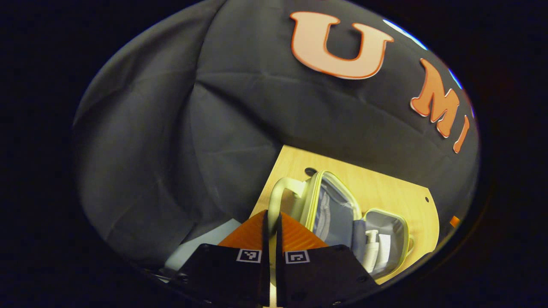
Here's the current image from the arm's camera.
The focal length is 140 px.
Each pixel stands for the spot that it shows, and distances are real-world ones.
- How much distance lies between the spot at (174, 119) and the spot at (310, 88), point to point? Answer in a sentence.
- The real-world distance between the spot at (174, 119) and the spot at (310, 88) is approximately 534 mm.
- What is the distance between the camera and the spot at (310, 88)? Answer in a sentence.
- Relative to the camera, the spot at (310, 88) sits at a depth of 404 mm.
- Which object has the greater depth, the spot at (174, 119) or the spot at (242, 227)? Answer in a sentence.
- Between the spot at (242, 227) and the spot at (174, 119), the one that lies farther from the camera is the spot at (174, 119).
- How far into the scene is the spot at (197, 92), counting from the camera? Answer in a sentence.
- Along the camera's viewing axis, the spot at (197, 92) is 460 mm out.
